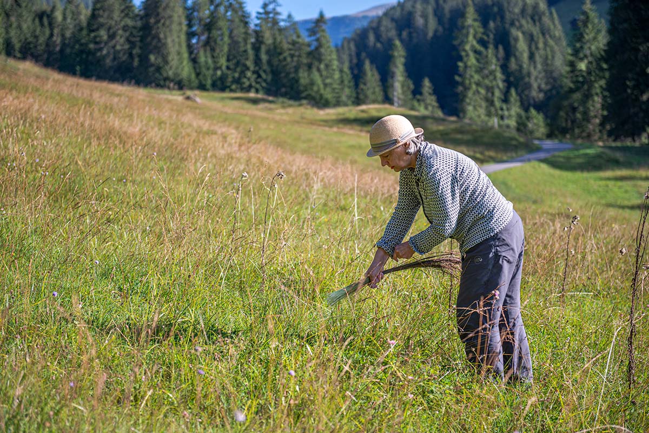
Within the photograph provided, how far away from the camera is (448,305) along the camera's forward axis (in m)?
3.44

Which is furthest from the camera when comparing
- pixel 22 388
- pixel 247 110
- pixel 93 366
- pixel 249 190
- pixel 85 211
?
pixel 247 110

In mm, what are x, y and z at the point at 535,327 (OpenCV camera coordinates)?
(1661, 872, 3770)

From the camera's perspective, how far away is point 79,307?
7.70 feet

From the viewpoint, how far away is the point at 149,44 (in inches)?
2562

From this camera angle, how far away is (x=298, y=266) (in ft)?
12.6

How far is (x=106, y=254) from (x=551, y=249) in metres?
4.67

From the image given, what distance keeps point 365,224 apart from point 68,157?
362cm

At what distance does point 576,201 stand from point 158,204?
582 inches

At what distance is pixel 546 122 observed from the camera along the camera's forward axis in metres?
66.7

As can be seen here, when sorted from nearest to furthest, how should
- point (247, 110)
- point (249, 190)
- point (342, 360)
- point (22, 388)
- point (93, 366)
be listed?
point (22, 388) < point (93, 366) < point (342, 360) < point (249, 190) < point (247, 110)

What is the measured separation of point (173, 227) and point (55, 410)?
1817 mm

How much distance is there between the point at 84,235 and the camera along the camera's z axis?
3.66m

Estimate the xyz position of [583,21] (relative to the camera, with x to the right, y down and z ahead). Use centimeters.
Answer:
(2610, -1967, 4822)

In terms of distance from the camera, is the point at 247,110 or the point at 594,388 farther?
the point at 247,110

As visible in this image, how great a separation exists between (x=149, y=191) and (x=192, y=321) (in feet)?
8.69

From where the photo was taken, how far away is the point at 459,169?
2.90 meters

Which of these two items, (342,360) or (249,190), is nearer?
(342,360)

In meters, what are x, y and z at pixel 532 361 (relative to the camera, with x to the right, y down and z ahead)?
(1.44, 1.01, 3.31)

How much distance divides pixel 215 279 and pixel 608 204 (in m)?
16.4

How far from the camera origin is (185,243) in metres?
3.62

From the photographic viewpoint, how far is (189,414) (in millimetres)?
2074
